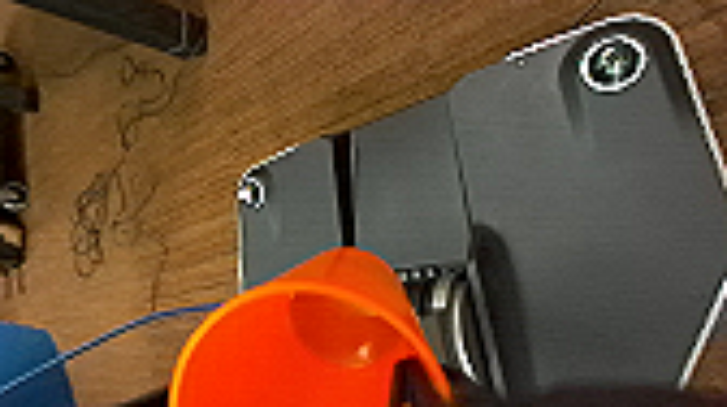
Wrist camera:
Range to the orange bowl at (309, 339)?
16.6 cm
What's the depth to pixel (577, 62)?
41.5 cm
At what distance from the camera does pixel (80, 253) appear?
126.1 cm
Given 40 cm, is pixel (287, 162) nearer the camera than that? Answer yes or no.
no
